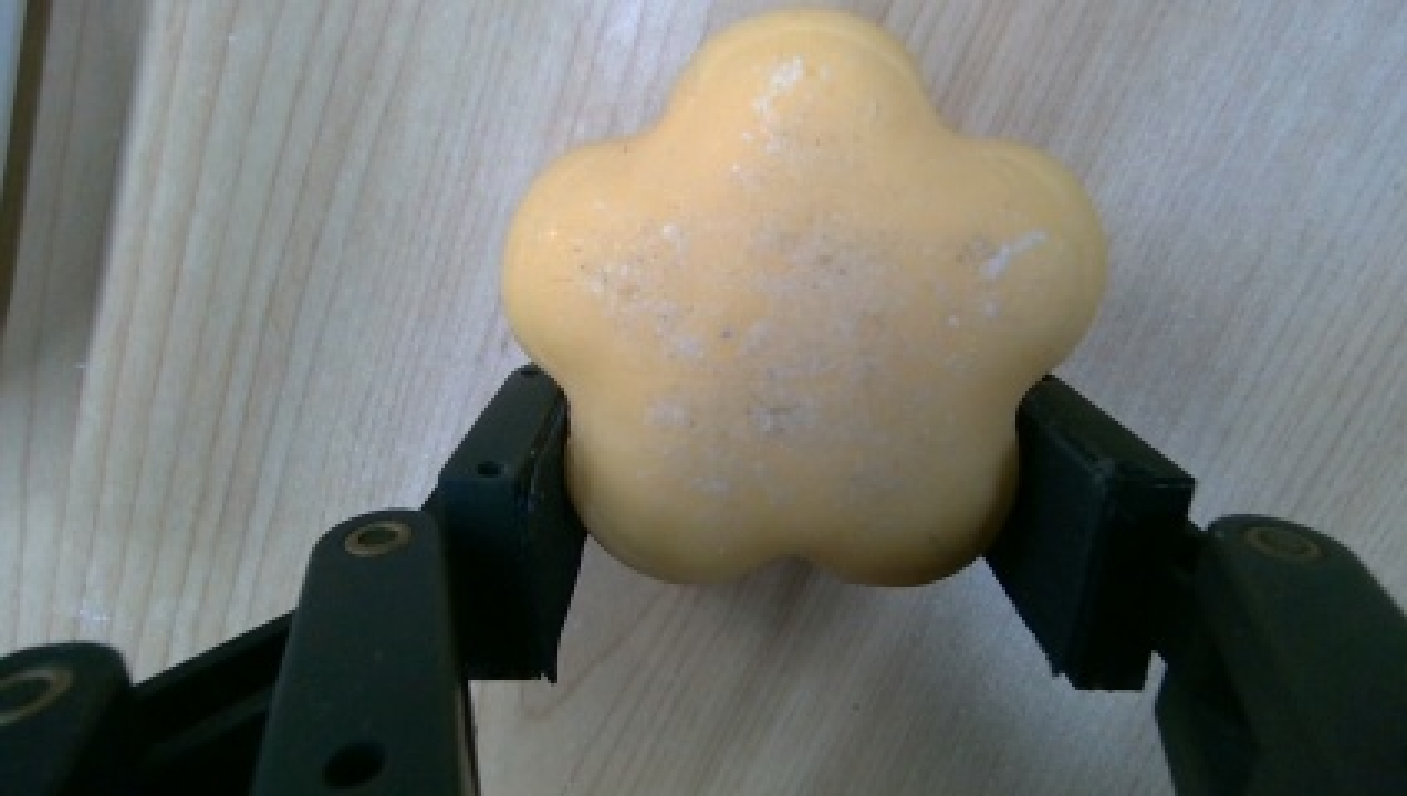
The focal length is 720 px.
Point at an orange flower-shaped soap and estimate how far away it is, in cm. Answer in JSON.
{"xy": [804, 270], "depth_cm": 6.4}
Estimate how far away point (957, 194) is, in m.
0.063
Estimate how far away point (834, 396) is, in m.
0.066
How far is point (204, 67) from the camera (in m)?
0.104
